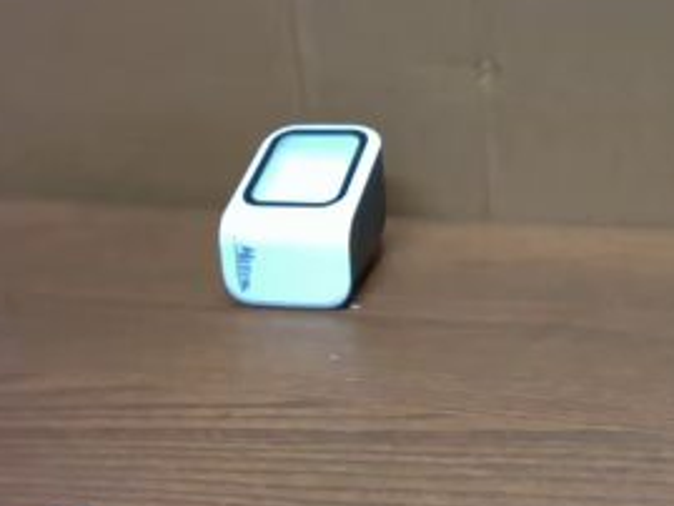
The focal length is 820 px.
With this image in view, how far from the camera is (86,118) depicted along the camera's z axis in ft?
2.52

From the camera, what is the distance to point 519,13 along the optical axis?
568mm

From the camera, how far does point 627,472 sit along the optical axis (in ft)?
1.17

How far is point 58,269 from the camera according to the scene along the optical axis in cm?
65.9

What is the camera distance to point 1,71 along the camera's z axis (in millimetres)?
786

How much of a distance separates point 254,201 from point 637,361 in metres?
0.27

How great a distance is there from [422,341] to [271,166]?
17.2 cm

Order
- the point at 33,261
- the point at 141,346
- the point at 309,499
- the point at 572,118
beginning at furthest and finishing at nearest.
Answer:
the point at 33,261 → the point at 572,118 → the point at 141,346 → the point at 309,499

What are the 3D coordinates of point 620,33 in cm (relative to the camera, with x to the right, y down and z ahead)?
(19.7, -15.4, 54.4)

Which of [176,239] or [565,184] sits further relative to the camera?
[176,239]

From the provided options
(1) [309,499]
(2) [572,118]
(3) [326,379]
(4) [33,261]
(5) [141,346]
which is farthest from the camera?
(4) [33,261]

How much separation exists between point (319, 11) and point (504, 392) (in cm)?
34.6

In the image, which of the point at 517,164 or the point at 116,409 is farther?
the point at 517,164

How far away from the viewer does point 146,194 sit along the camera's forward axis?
0.78m

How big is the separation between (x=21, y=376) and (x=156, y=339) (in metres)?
0.08

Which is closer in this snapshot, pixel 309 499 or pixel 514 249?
pixel 309 499

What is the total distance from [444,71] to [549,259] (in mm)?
164

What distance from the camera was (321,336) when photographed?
509 millimetres

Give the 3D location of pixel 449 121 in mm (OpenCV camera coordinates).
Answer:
(88, -101, 624)

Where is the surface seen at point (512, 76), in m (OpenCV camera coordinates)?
(0.130, -0.131, 0.589)

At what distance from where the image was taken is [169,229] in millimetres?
707

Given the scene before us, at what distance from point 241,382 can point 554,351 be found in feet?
0.59

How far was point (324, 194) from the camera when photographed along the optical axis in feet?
1.77
